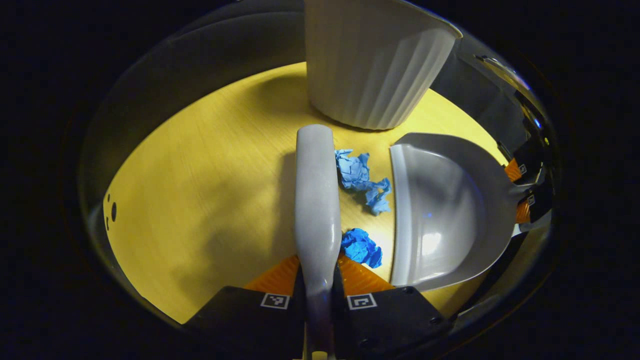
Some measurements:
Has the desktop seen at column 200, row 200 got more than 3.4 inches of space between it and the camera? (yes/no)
Yes.
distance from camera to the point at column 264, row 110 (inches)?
9.6
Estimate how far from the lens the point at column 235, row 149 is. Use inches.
8.1
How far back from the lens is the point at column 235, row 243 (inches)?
5.9
